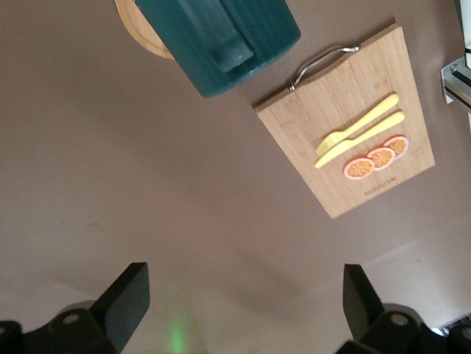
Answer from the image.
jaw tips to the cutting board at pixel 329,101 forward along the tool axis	0.36 m
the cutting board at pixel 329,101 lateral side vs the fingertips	right
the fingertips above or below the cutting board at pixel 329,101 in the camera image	below
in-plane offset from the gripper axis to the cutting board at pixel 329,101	right: 0.11 m / up: 0.12 m
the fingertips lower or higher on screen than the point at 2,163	lower
